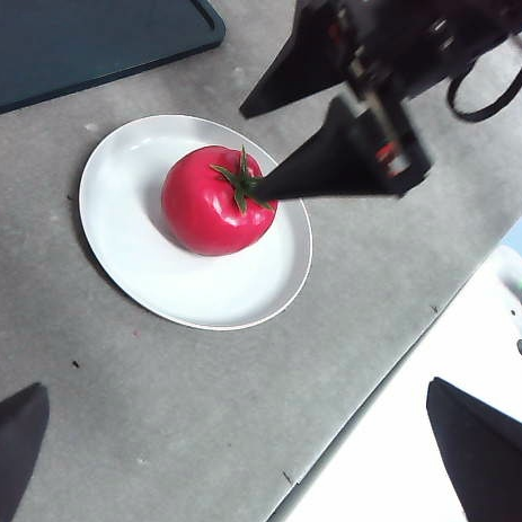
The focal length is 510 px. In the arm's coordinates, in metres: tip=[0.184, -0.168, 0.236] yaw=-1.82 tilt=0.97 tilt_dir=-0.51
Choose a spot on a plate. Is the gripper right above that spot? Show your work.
Plate: pixel (142, 272)
Where the gripper would land: (110, 512)
Error right in the image ≈ 0.000 m
Error up in the image ≈ 0.154 m
Image right, in the arm's axes = (cos(yaw), sin(yaw)) = (cos(-1.82), sin(-1.82)) = (-0.247, -0.969)
Image up, in the arm's axes = (-sin(yaw), cos(yaw)) = (0.969, -0.247)
Move = error right × image right + error up × image up = 0.000 × (-0.247, -0.969) + 0.154 × (0.969, -0.247) = (0.149, -0.038) m
Goal = tip + move = (0.184, -0.168) + (0.149, -0.038) = (0.333, -0.206) m
Length of the move = √(0.149² + (-0.038)²) = 0.154 m
Lined up (within 0.02 m)? 0.154 ≥ 0.02, so no
